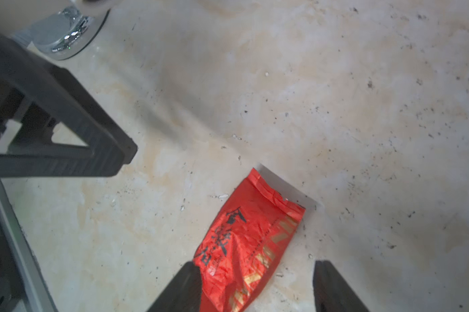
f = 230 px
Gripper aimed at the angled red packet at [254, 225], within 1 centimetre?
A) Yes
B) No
B) No
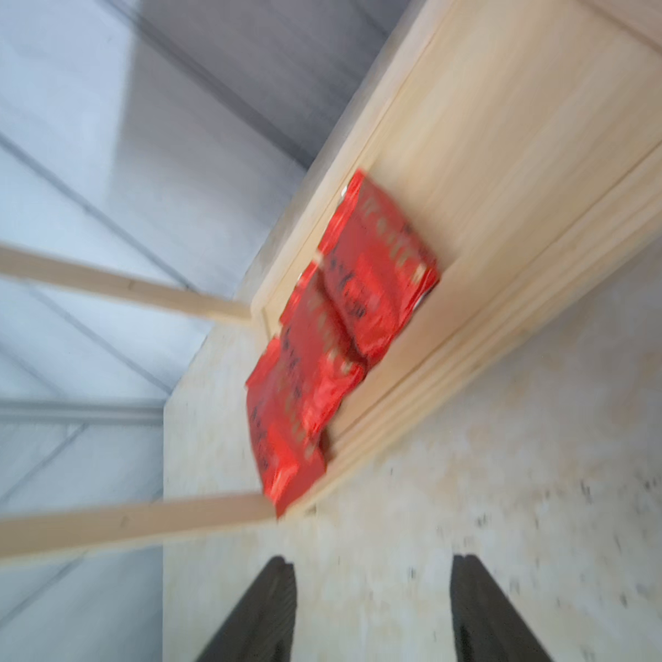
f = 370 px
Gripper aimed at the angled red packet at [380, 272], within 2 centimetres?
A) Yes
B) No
B) No
